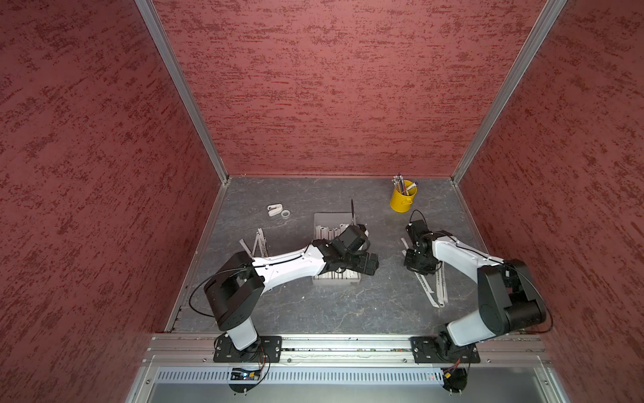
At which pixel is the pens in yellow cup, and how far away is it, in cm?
(397, 179), 97.8 cm
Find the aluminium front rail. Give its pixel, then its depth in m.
(521, 349), 0.775 m
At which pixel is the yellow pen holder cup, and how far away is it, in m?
(400, 203), 1.051 m
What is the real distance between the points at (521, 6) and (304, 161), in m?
0.927
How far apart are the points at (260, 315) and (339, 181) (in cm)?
68.8
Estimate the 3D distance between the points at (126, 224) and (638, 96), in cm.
127.9
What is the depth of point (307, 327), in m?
0.800
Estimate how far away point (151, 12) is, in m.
0.720
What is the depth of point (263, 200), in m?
1.141
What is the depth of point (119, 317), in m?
0.652
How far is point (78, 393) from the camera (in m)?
0.547
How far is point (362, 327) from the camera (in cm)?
80.1
